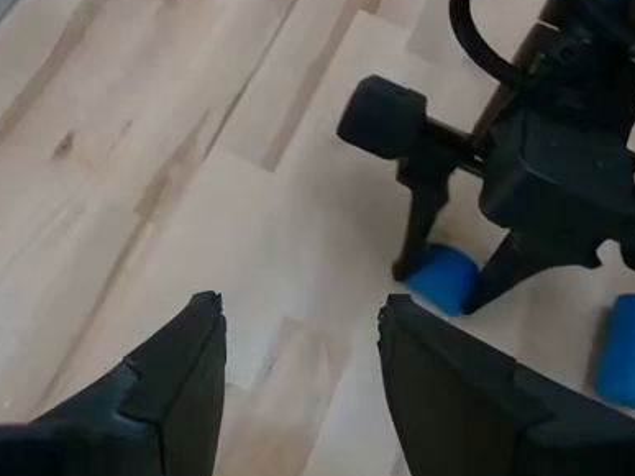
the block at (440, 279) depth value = 0.331 m.
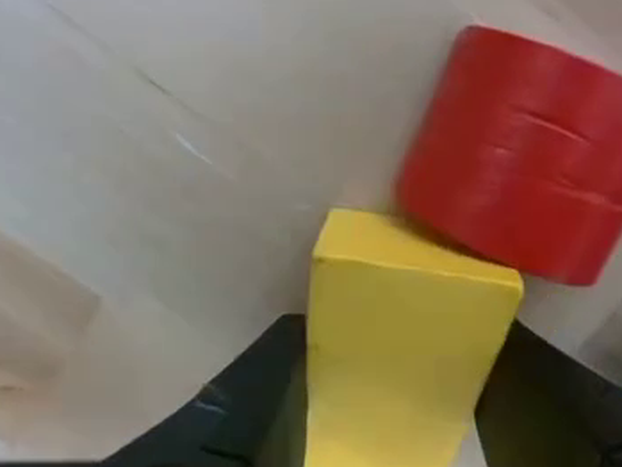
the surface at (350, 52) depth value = 0.094 m.
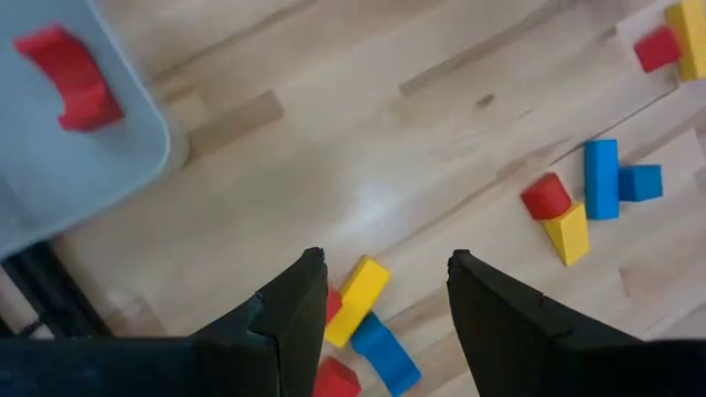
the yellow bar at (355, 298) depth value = 0.294 m.
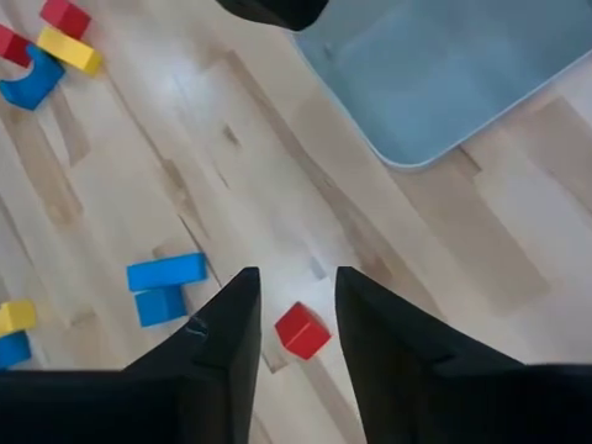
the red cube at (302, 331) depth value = 0.321 m.
